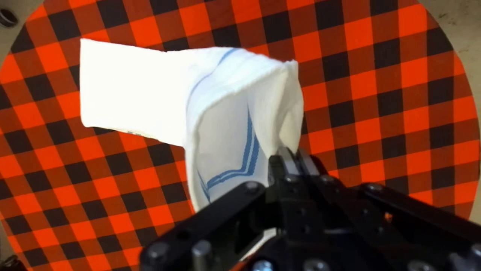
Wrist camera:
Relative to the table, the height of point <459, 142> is 0.0 cm.
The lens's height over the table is 45.3 cm.
